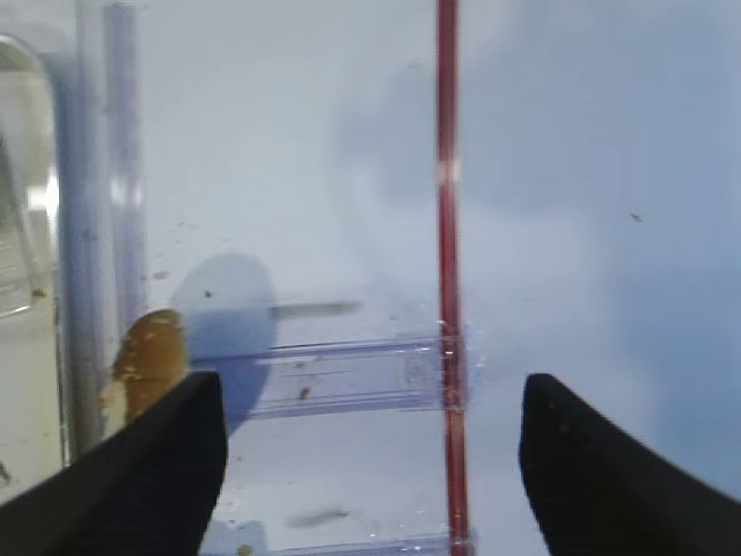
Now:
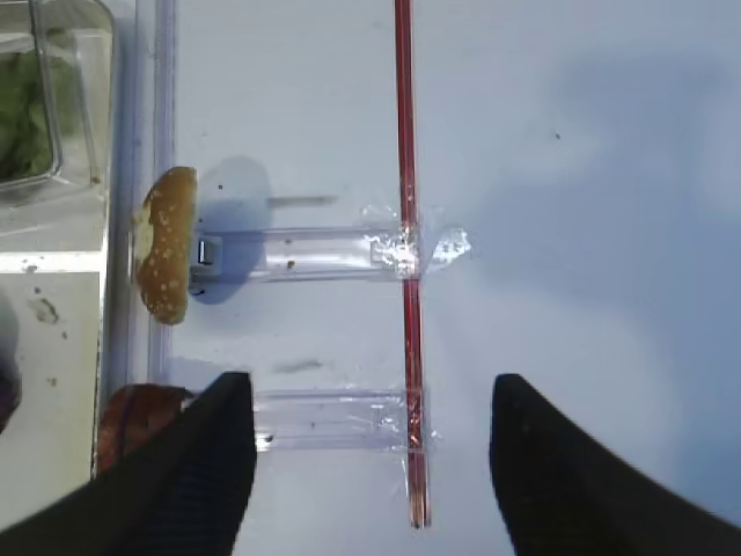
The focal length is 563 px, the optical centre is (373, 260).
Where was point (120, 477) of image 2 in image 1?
on the gripper
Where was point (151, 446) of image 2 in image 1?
on the gripper
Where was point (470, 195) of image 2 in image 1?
[525, 299]
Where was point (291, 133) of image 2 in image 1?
[297, 222]
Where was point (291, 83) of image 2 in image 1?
[294, 154]
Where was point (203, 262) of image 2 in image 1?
hidden
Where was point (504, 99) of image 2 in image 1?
[567, 176]
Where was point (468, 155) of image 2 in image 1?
[523, 249]
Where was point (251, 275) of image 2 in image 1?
[256, 408]
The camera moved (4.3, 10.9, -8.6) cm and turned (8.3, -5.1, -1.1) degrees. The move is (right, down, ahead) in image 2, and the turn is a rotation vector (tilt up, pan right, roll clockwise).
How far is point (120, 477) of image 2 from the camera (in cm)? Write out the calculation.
Match in image 1: it moves with the camera, so can't triangulate
Estimated depth ≈ 7.8 cm
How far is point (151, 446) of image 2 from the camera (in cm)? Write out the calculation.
Match in image 1: it moves with the camera, so can't triangulate
Estimated depth ≈ 8.7 cm
